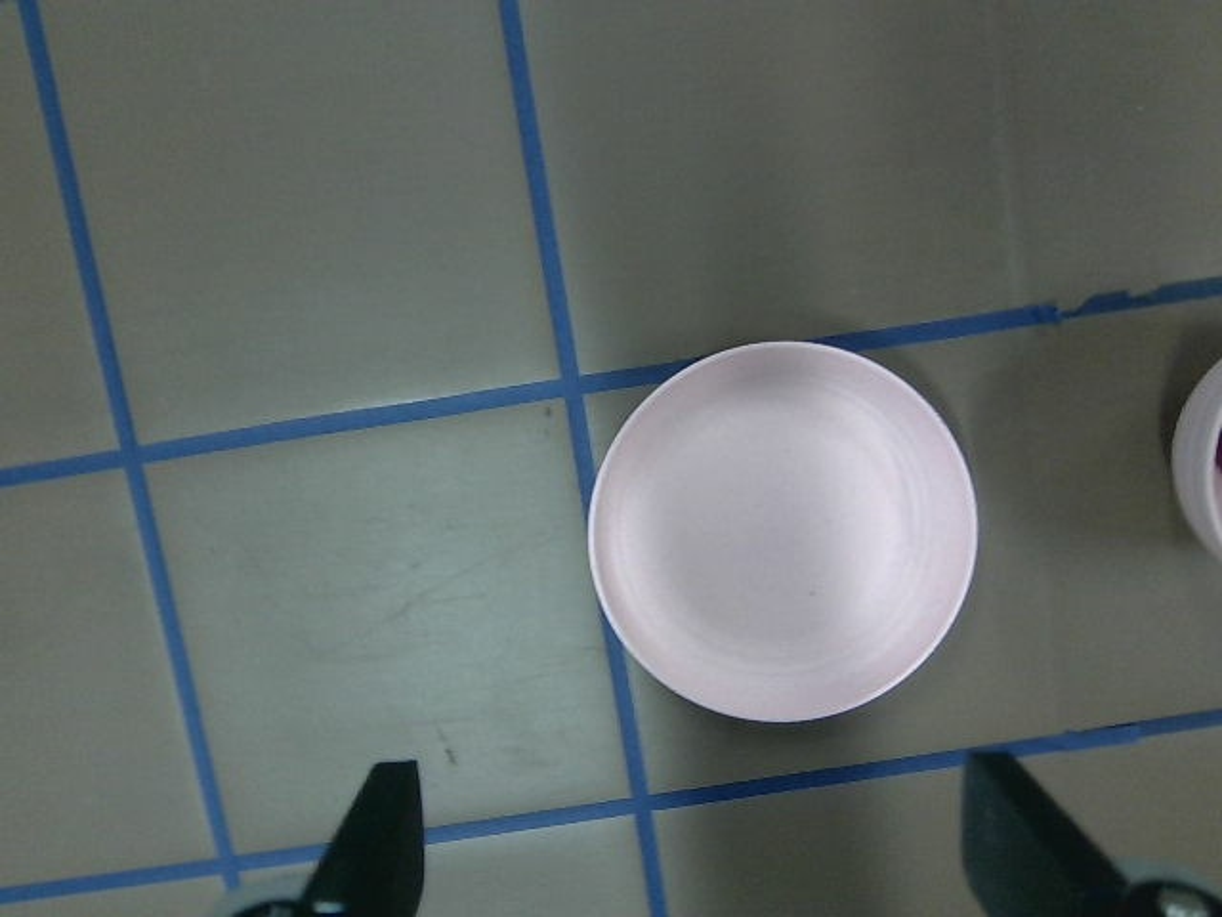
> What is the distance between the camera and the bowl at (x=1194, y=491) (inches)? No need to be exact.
Depth: 18 inches.
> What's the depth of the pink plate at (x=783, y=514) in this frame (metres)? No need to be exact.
It's 0.48 metres away.
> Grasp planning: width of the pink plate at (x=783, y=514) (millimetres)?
It's about 200 millimetres across.
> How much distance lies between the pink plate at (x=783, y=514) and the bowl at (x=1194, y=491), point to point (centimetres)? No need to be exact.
I get 22 centimetres.
